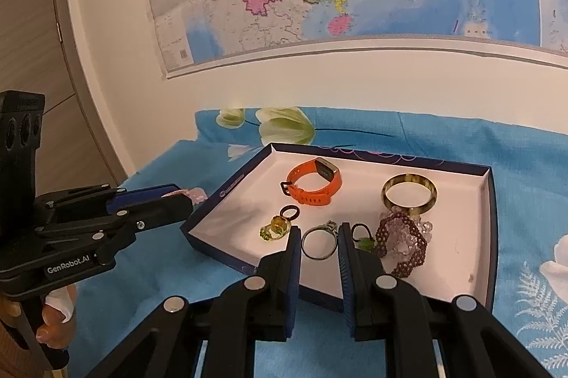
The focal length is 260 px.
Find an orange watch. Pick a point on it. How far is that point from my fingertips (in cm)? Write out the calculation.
Where the fingertips would meet: pixel (319, 241), depth ≈ 12.9 cm
Orange watch: pixel (317, 198), depth ≈ 28.5 cm
Ahead = object depth − fingertip depth = 28.5 − 12.9 = 15.6 cm
Right of the fingertips ≈ -0.2 cm
Down from the fingertips ≈ -0.4 cm
Straight-line distance = √(ahead² + right² + down²) = √(15.6² + (-0.2)² + (-0.4)²) = 15.6 cm
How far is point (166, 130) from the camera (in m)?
0.74
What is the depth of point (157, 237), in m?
0.29
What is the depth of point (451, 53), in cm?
28.2
